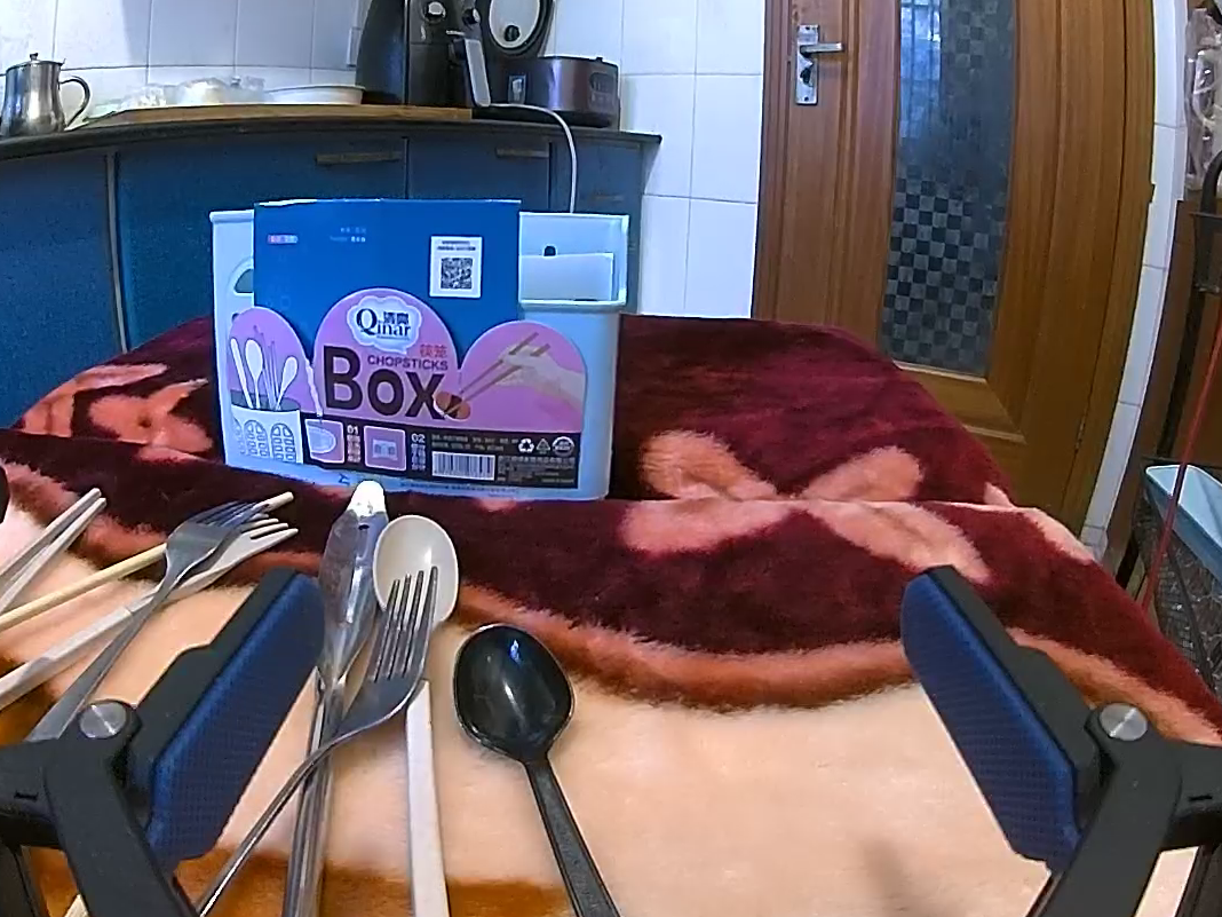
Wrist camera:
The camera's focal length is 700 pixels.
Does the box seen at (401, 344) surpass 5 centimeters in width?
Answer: Yes
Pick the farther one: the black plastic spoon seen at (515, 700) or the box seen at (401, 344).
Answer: The box
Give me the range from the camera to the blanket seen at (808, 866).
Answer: 11.8 centimeters
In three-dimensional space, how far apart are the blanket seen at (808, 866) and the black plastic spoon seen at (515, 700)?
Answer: 8.0 centimeters
